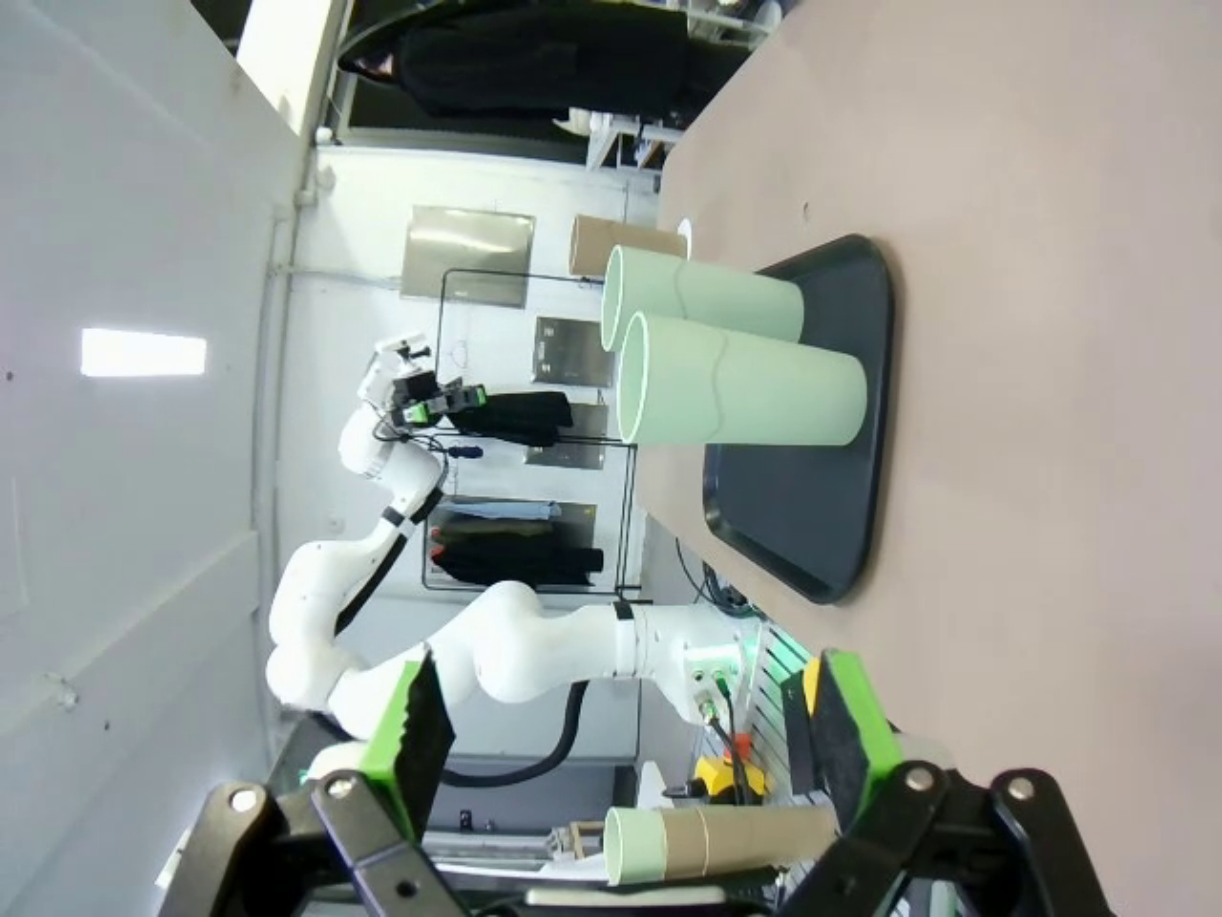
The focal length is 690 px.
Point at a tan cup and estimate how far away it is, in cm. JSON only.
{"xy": [583, 266], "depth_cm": 92.4}
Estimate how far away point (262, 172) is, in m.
3.298
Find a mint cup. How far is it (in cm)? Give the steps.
Pixel: (697, 383)
Endpoints: (741, 333), (741, 442)
Span in the image = 442 - 333 = 109 px
True span ≈ 7.1 cm
Depth = focal length × true span / span in the image = 690 × 7.1 / 109 = 44.9 cm
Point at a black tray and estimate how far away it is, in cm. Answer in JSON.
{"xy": [791, 507], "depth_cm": 56.0}
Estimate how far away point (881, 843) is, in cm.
8.1
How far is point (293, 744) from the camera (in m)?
4.031
